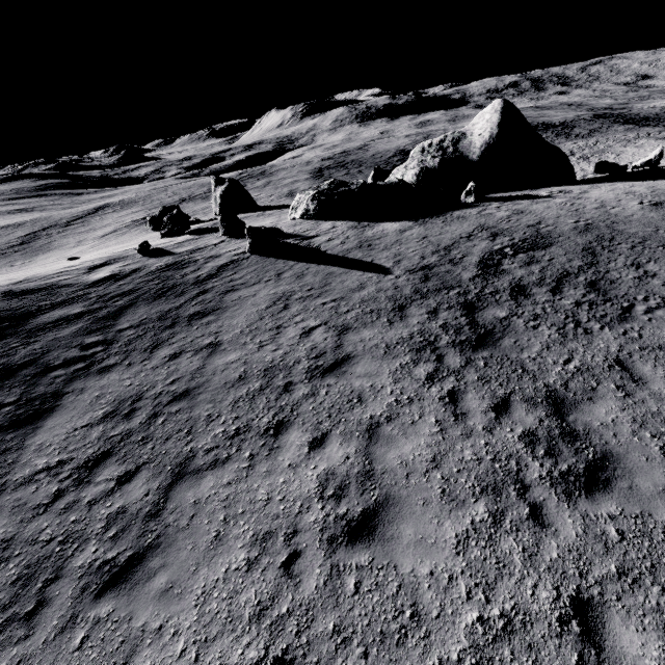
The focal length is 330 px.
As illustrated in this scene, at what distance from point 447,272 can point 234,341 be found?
27.2 ft

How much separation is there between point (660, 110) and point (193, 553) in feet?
390

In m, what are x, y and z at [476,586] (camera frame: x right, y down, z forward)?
(2.09, 3.69, 4.82)

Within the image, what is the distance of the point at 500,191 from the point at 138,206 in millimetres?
61744

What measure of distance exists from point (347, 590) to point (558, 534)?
3.40 meters

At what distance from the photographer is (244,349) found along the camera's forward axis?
33.7ft

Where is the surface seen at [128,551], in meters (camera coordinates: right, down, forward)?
(-3.61, 3.86, 5.88)

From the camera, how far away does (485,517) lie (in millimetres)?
5566

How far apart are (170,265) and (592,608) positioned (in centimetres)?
1842

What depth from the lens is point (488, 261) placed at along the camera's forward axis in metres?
13.2

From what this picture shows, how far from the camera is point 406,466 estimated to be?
6523 mm

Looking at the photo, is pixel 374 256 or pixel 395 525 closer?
pixel 395 525

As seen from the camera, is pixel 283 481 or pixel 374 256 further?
pixel 374 256

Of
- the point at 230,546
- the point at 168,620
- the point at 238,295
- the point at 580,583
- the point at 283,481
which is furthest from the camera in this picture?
the point at 238,295

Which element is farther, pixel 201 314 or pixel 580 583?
pixel 201 314

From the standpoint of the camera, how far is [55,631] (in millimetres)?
5055

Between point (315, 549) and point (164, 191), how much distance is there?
78622 millimetres

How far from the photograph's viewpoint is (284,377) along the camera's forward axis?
9.03 meters

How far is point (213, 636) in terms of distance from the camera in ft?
15.6

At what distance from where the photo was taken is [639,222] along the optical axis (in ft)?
47.0

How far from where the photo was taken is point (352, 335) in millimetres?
10227

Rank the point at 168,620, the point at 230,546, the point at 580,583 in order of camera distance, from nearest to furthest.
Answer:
the point at 580,583 < the point at 168,620 < the point at 230,546

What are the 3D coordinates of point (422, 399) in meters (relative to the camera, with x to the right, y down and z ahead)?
(2.12, 1.58, 7.84)
